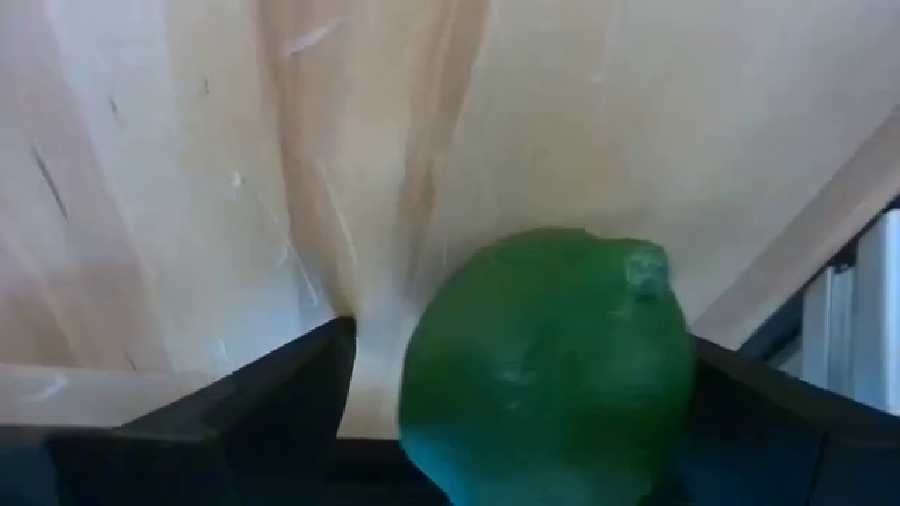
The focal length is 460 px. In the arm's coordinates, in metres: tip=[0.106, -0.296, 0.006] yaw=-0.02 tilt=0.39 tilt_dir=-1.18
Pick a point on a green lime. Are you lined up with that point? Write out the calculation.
Green lime: pixel (547, 368)
Going straight down, the gripper lands at: (496, 336)
Gap right in the picture ≈ 0.002 m
Gap up in the picture ≈ 0.023 m (measured parallel to the ground, though from here the point appears below the landing spot)
Picture right, in the arm's axes = (cos(yaw), sin(yaw)) = (cos(-0.02), sin(-0.02)) = (1.000, -0.020)
Picture up, in the arm's axes = (-sin(yaw), cos(yaw)) = (0.020, 1.000)
Move = gap right × picture right + gap up × picture up = 0.002 × (1.000, -0.020) + 0.023 × (0.020, 1.000) = (0.002, 0.023) m
Target = tip + move = (0.106, -0.296) + (0.002, 0.023) = (0.108, -0.273) m
Length of the move = √(0.002² + 0.023²) = 0.023 m
Lined up (within 0.02 m)? 0.023 ≥ 0.02, so no
